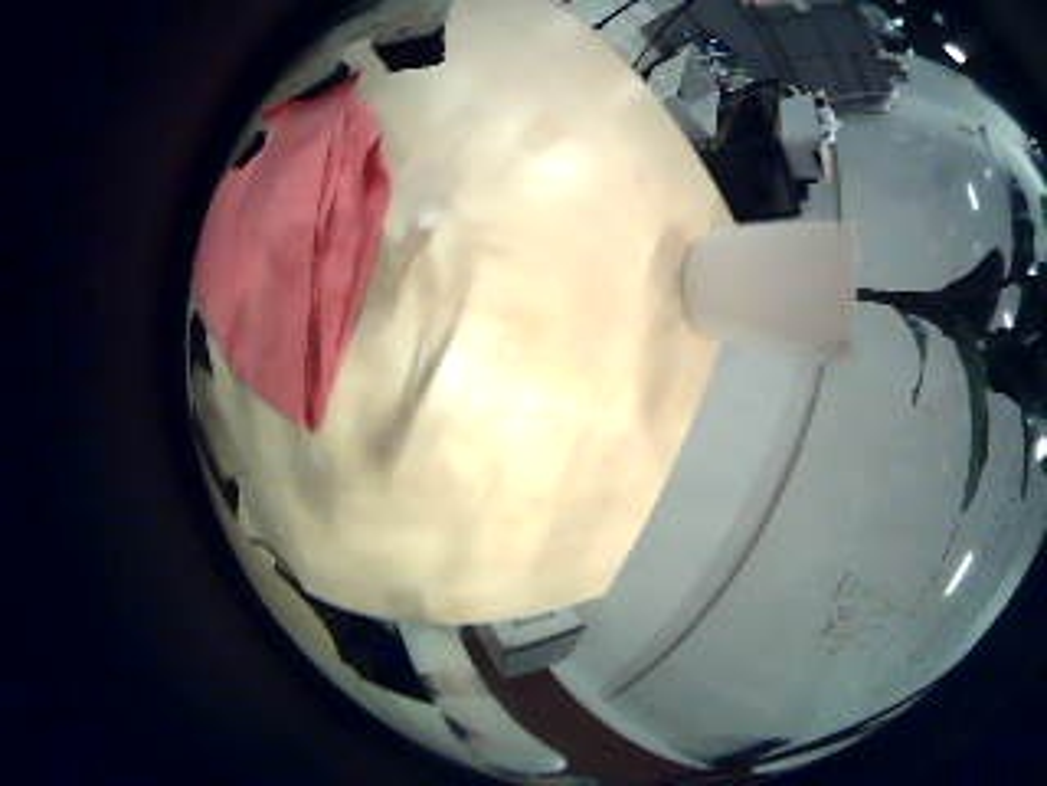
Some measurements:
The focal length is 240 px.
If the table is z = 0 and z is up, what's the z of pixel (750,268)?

9.8cm

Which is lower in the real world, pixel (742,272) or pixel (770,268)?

pixel (742,272)

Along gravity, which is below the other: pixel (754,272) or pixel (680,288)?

pixel (680,288)

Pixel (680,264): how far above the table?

0.0cm

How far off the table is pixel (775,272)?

12.6cm

